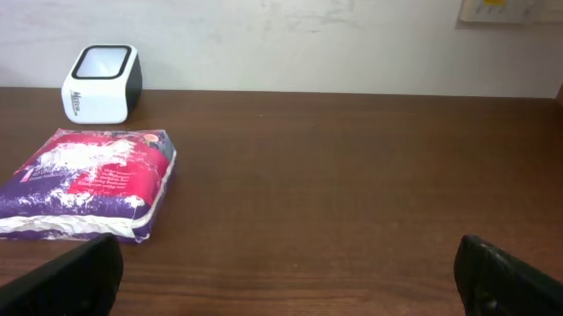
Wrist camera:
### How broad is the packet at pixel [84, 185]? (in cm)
I'd put it at 13.6 cm.

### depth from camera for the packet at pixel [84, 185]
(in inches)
It's roughly 11.2 in from the lens.

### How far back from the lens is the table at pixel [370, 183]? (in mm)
Its depth is about 392 mm.

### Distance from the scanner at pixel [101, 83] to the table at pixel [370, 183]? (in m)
The distance is about 0.394 m.

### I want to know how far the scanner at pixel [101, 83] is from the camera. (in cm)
47.4 cm from the camera.

